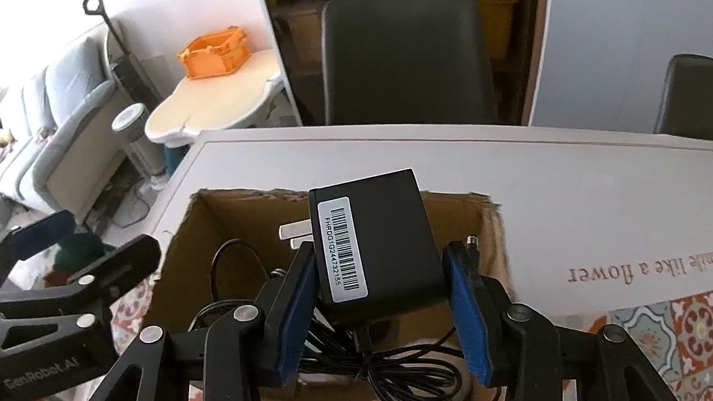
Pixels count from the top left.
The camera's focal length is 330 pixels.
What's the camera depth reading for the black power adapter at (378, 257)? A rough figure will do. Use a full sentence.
Seen from the camera, the black power adapter at (378, 257) lies at a depth of 10 centimetres.

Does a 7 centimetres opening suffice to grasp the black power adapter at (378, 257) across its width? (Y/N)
Y

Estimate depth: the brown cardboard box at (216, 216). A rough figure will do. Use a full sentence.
Looking through the camera, the brown cardboard box at (216, 216) is about 26 centimetres away.

